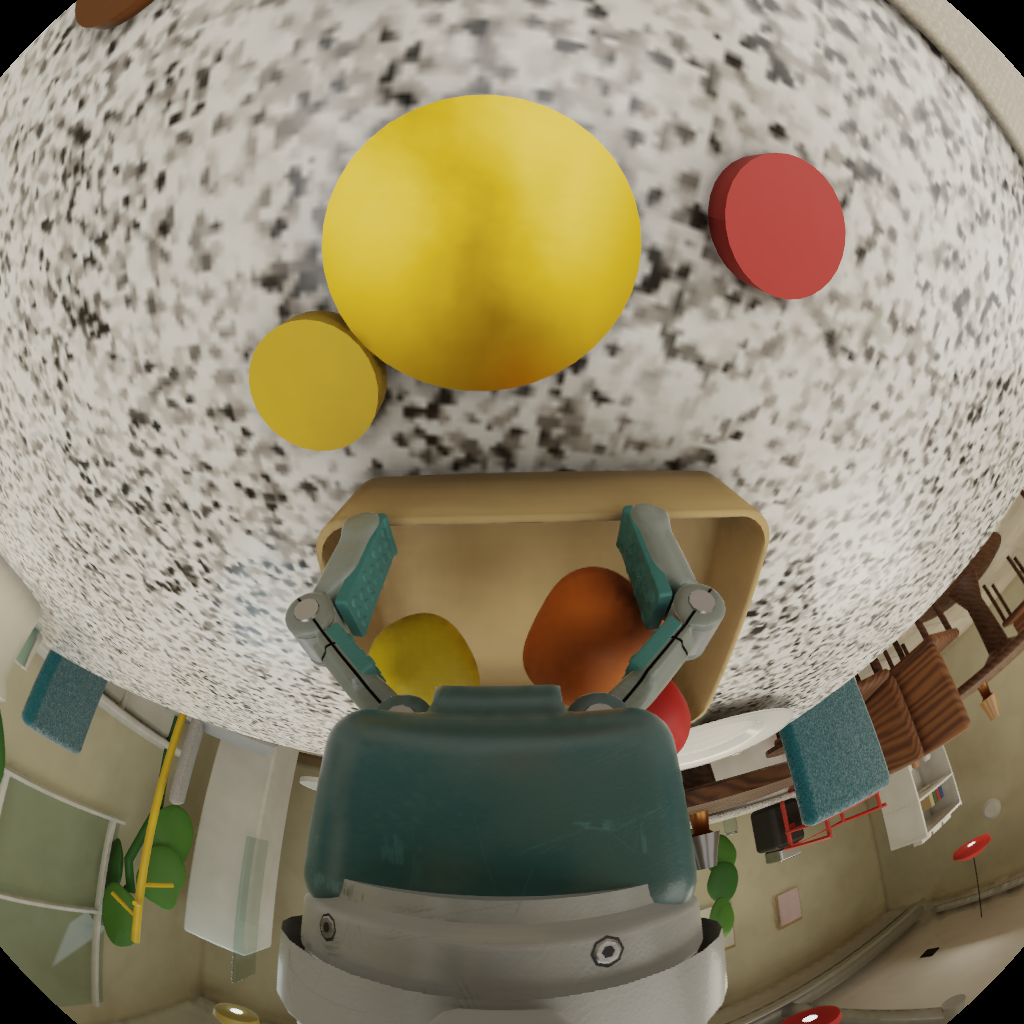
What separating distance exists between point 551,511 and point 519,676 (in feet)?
0.392

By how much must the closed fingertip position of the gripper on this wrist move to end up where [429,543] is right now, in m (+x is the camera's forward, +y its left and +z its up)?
(0.050, 0.033, -0.009)

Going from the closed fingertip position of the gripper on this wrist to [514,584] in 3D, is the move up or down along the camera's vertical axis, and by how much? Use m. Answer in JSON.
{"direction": "down", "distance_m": 0.028}

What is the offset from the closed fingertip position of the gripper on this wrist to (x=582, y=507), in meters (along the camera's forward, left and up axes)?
(0.004, -0.024, 0.005)

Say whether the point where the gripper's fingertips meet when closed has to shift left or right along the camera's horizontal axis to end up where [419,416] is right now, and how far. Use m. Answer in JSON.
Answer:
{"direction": "left", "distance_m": 0.031}

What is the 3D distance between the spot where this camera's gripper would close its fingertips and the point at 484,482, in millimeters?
31

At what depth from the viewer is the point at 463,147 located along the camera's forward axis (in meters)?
0.077

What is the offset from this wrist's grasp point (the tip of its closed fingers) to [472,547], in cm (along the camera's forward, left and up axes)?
(5.0, 1.4, -1.1)

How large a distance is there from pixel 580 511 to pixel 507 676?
12.2 centimetres

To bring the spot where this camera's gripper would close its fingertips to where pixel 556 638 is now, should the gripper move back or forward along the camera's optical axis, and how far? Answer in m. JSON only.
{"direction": "back", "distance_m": 0.017}

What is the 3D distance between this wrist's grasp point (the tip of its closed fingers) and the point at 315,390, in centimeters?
7.8

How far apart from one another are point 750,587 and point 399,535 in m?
0.144

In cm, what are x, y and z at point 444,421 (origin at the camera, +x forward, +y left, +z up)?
(14.5, 2.5, 3.3)

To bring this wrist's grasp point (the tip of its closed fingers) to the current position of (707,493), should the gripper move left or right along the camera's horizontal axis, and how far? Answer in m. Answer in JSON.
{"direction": "right", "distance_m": 0.072}

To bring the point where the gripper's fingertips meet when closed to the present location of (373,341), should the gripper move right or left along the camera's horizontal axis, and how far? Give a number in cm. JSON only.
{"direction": "left", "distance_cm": 4.1}

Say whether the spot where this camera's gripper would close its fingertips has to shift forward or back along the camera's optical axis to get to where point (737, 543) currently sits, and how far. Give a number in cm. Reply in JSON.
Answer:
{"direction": "forward", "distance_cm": 2.4}

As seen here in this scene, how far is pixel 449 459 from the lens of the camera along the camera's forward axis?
156 mm

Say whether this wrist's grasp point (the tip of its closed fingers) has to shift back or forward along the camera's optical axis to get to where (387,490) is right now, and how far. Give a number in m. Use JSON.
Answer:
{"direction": "forward", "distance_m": 0.022}

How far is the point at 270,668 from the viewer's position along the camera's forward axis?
290 mm

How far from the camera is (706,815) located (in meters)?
1.386
